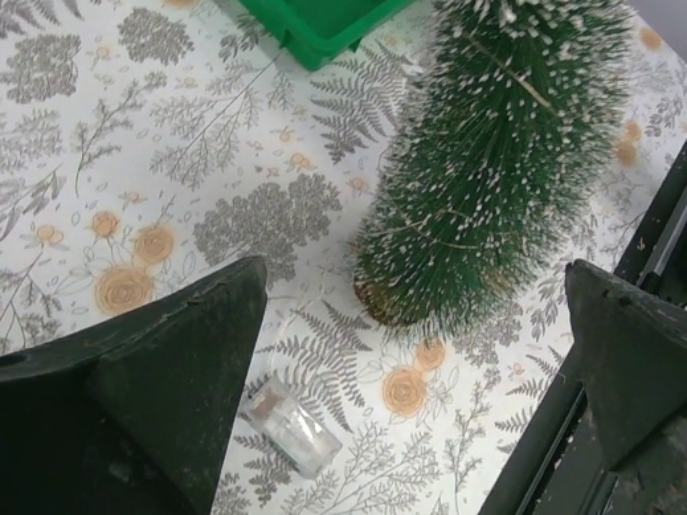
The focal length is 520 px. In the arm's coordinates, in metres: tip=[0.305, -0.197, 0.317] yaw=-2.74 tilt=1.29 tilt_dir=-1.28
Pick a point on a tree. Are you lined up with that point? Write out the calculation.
Tree: pixel (501, 150)
Where the gripper would land, going straight down: (275, 367)
Offset right in the image ≈ 0.033 m
Offset up in the image ≈ 0.048 m
Image right, in the arm's axes = (cos(yaw), sin(yaw)) = (cos(-2.74), sin(-2.74)) = (-0.920, -0.391)
Image up, in the arm's axes = (-sin(yaw), cos(yaw)) = (0.391, -0.920)
Move = offset right × image right + offset up × image up = 0.033 × (-0.920, -0.391) + 0.048 × (0.391, -0.920) = (-0.012, -0.057) m
Target = tip + move = (0.305, -0.197) + (-0.012, -0.057) = (0.293, -0.254) m
Distance to move = √((-0.012)² + (-0.057)²) = 0.058 m
Lined up (within 0.02 m)? 0.058 ≥ 0.02, so no
